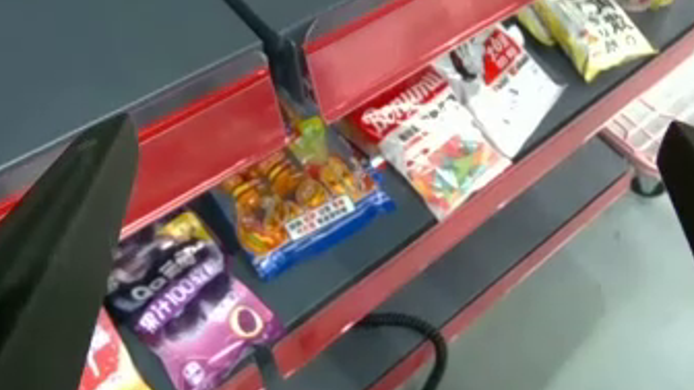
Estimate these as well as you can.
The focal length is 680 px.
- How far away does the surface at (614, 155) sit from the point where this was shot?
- 137.9 cm.
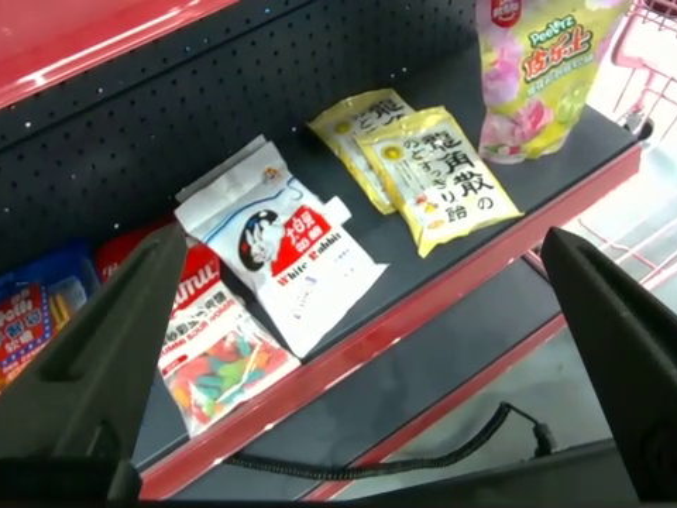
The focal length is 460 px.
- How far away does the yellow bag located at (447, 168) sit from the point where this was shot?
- 57.2 cm.
